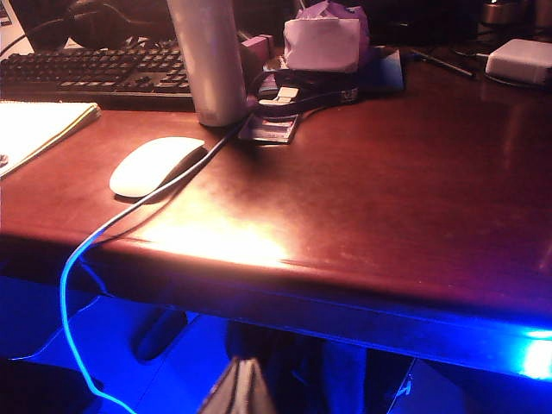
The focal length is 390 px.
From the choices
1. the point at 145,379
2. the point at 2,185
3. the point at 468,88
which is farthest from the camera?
the point at 145,379

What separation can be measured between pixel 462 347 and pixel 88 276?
277 millimetres

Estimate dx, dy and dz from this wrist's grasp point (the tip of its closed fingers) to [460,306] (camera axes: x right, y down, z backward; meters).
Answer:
(0.114, 0.021, -0.138)

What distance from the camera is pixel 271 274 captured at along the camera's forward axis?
0.875 ft

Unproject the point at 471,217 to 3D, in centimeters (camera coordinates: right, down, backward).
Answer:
(13.8, 0.7, -28.9)

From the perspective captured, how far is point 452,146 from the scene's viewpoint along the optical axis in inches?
14.59

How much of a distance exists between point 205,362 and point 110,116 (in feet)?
2.214

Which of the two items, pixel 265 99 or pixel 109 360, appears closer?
pixel 265 99

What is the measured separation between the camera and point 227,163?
38.5 centimetres

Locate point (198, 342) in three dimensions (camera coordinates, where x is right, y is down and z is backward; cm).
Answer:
(-21.7, 34.6, -100.7)

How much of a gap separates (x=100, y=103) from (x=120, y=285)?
33.8cm

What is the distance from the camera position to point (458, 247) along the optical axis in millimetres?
267

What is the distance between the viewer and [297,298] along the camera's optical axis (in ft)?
0.870

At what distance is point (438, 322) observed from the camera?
23.9 cm

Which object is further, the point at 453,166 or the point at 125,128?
the point at 125,128

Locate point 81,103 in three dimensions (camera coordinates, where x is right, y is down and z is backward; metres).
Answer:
(-0.271, -0.141, -0.530)

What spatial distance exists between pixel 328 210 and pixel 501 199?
0.132 metres

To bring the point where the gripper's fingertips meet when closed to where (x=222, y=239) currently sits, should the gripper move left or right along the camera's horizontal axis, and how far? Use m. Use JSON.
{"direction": "left", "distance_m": 0.037}

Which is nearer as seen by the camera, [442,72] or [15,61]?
[442,72]

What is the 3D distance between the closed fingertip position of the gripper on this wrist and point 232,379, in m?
0.006

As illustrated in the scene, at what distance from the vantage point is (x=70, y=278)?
12.91 inches

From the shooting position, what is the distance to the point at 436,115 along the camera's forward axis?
0.424 metres

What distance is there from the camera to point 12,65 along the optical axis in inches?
27.56

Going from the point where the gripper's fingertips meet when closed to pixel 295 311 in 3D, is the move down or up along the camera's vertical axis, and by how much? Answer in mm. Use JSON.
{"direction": "down", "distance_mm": 34}

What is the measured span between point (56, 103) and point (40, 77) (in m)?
0.133

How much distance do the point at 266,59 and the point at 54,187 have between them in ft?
1.289

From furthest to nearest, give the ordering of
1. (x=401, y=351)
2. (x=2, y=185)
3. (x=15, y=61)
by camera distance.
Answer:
(x=15, y=61) > (x=2, y=185) > (x=401, y=351)
